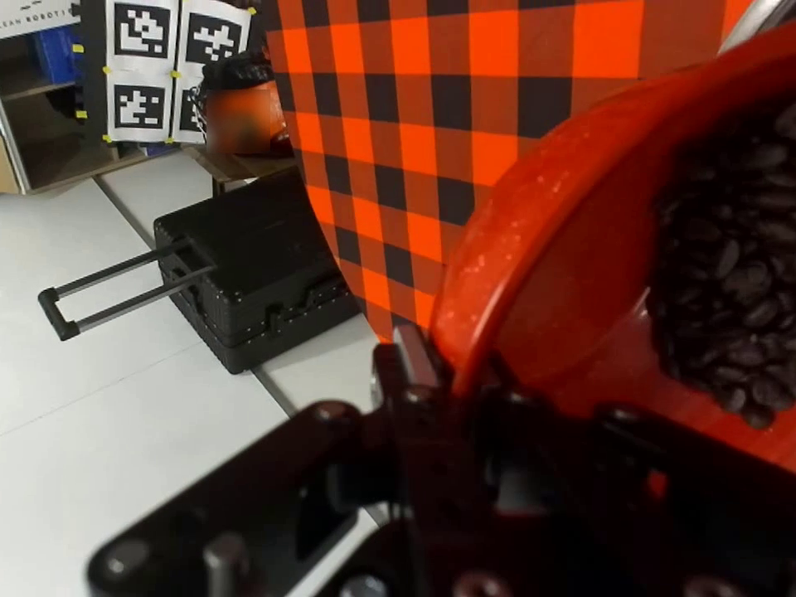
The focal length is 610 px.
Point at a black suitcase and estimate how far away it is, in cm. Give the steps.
Location: (249, 274)
Edge pixels: (159, 217), (229, 371)
Span in the image = √((229 − 159)² + (371 − 217)²) = 169 px
Real span ≈ 46.7 cm
Distance from the camera = focal length × real span ÷ span in the image = 610 × 46.7 ÷ 169 = 168.6 cm
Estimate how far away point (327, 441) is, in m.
0.111
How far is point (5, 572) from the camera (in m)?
1.275
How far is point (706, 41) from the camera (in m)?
0.310
